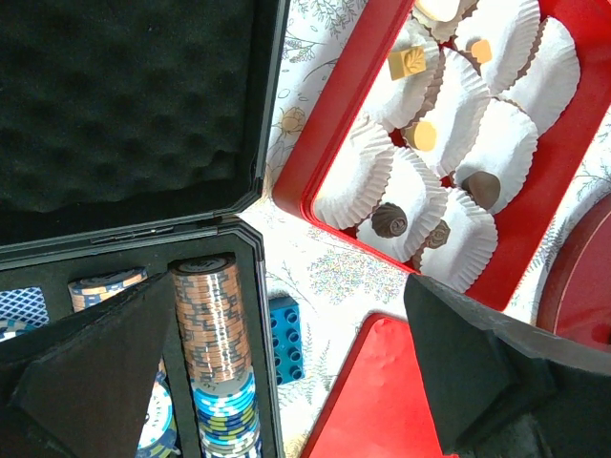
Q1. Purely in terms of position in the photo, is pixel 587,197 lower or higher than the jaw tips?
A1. Higher.

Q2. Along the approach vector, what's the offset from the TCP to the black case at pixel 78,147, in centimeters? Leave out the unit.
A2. 7.1

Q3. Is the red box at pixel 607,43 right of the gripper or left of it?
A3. right

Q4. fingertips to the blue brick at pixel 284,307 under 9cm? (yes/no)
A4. No.

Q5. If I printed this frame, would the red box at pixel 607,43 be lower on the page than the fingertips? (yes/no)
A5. No.

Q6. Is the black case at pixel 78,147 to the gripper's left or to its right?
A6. left

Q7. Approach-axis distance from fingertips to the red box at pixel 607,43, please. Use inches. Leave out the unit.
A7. 10.0

